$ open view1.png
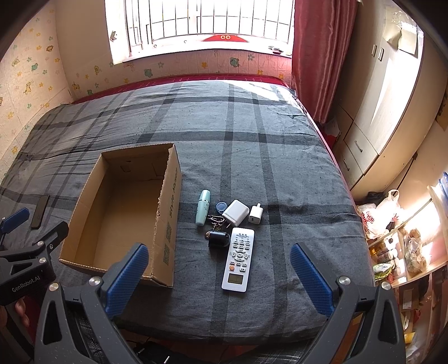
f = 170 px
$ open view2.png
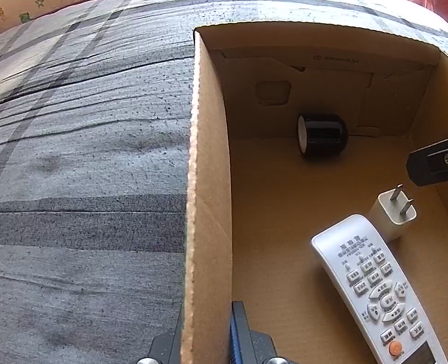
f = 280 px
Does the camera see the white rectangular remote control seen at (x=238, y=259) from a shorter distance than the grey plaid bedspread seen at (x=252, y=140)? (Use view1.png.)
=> Yes
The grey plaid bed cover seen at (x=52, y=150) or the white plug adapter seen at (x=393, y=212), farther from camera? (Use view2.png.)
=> The grey plaid bed cover
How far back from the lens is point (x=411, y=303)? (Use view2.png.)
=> 5.5 inches
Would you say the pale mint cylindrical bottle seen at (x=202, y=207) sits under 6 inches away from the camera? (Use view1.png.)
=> No
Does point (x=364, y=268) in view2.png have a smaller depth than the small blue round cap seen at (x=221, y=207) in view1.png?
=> Yes
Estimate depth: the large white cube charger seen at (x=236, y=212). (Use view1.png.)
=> 14.7 inches
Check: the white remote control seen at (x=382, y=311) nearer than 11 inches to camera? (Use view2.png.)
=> Yes
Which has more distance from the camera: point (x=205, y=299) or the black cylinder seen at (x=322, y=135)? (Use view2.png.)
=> The black cylinder seen at (x=322, y=135)
